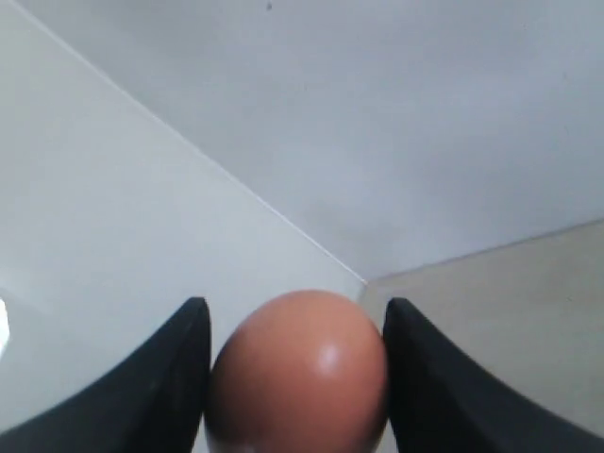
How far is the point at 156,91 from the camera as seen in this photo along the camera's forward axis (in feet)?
2.04

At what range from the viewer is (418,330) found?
0.10 m

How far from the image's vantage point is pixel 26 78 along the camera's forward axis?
0.57m

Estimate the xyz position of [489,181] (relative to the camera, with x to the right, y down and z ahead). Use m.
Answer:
(0.210, -0.028, 0.521)

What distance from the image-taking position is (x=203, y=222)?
2.133ft

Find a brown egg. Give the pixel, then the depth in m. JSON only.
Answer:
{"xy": [297, 377], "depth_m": 0.094}

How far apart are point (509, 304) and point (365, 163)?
235 mm

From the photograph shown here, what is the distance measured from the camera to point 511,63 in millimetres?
407

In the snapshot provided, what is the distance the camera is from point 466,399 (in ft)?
0.24

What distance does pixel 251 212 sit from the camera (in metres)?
0.70

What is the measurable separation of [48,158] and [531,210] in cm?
56.4

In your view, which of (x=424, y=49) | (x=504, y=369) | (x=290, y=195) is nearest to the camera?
(x=424, y=49)

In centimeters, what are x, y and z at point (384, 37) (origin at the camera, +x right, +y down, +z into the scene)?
(7.8, -15.8, 43.5)

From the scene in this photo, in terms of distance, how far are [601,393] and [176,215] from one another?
0.50 metres

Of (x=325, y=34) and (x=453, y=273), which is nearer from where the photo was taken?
(x=325, y=34)

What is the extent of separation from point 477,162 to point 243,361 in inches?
18.22

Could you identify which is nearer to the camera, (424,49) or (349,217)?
(424,49)

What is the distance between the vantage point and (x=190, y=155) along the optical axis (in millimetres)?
665
